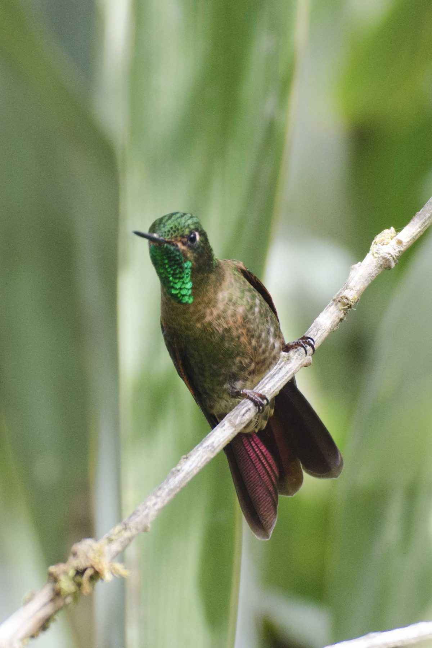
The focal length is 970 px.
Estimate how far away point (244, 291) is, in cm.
23.5
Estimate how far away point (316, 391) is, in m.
0.263
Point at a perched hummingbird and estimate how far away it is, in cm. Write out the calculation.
Location: (232, 365)
Edge pixels: (167, 214), (292, 494)
Apparent size = sqrt((292 - 167)^2 + (494 - 214)^2) = 307 px
True size ≈ 7.4 cm
Distance = focal length * true size / apparent size = 970 * 7.4 / 307 = 23.4 cm
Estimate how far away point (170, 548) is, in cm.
19.4
